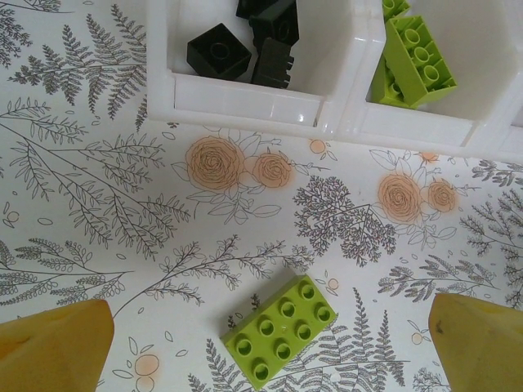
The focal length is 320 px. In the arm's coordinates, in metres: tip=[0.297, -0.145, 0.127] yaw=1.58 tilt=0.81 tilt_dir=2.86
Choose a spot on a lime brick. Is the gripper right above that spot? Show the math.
Lime brick: pixel (279, 329)
Going straight down, the gripper lands at: (218, 306)
Error right in the picture ≈ 0.033 m
Error up in the picture ≈ -0.013 m
Picture right, in the arm's axes = (cos(yaw), sin(yaw)) = (cos(1.58), sin(1.58)) = (-0.009, 1.000)
Picture up, in the arm's axes = (-sin(yaw), cos(yaw)) = (-1.000, -0.009)
Move = error right × picture right + error up × picture up = 0.033 × (-0.009, 1.000) + (-0.013) × (-1.000, -0.009) = (0.013, 0.033) m
Target = tip + move = (0.297, -0.145) + (0.013, 0.033) = (0.310, -0.112) m
Distance to move = √(0.013² + 0.033²) = 0.035 m
Lined up (within 0.02 m)? 0.035 ≥ 0.02, so no
